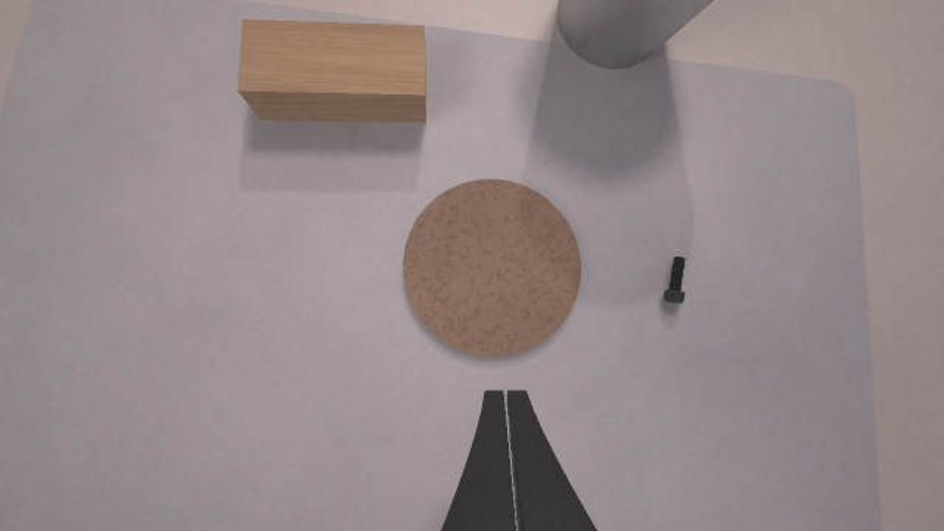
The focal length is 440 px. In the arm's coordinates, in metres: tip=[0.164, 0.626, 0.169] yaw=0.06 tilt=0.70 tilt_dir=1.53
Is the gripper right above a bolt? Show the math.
Bolt: at (676, 282)
Spot straight below the gripper: (478, 373)
Error right in the image ≈ 0.100 m
Error up in the image ≈ 0.044 m
Image right, in the arm's axes = (cos(yaw), sin(yaw)) = (cos(0.06), sin(0.06)) = (0.998, 0.060)
Image up, in the arm's axes = (-sin(yaw), cos(yaw)) = (-0.060, 0.998)
Move = error right · image right + error up · image up = 0.100 · (0.998, 0.060) + 0.044 · (-0.060, 0.998) = (0.097, 0.050) m
Target = tip + move = (0.164, 0.626) + (0.097, 0.050) = (0.261, 0.676) m
Distance to move = √(0.097² + 0.050²) = 0.109 m
Lined up (within 0.02 m)? 0.109 ≥ 0.02, so no
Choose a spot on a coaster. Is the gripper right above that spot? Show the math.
Coaster: at (491, 267)
Spot straight below the gripper: (478, 373)
Error right in the image ≈ 0.007 m
Error up in the image ≈ 0.052 m
Image right, in the arm's axes = (cos(yaw), sin(yaw)) = (cos(0.06), sin(0.06)) = (0.998, 0.060)
Image up, in the arm's axes = (-sin(yaw), cos(yaw)) = (-0.060, 0.998)
Move = error right · image right + error up · image up = 0.007 · (0.998, 0.060) + 0.052 · (-0.060, 0.998) = (0.004, 0.052) m
Target = tip + move = (0.164, 0.626) + (0.004, 0.052) = (0.168, 0.678) m
Distance to move = √(0.004² + 0.052²) = 0.052 m
Lined up (within 0.02 m)? 0.052 ≥ 0.02, so no
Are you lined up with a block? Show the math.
Block: at (334, 71)
Spot straight below the gripper: (478, 373)
Error right in the image ≈ -0.068 m
Error up in the image ≈ 0.139 m
Image right, in the arm's axes = (cos(yaw), sin(yaw)) = (cos(0.06), sin(0.06)) = (0.998, 0.060)
Image up, in the arm's axes = (-sin(yaw), cos(yaw)) = (-0.060, 0.998)
Move = error right · image right + error up · image up = -0.068 · (0.998, 0.060) + 0.139 · (-0.060, 0.998) = (-0.076, 0.135) m
Target = tip + move = (0.164, 0.626) + (-0.076, 0.135) = (0.088, 0.761) m
Distance to move = √((-0.076)² + 0.135²) = 0.155 m
Lined up (within 0.02 m)? 0.155 ≥ 0.02, so no
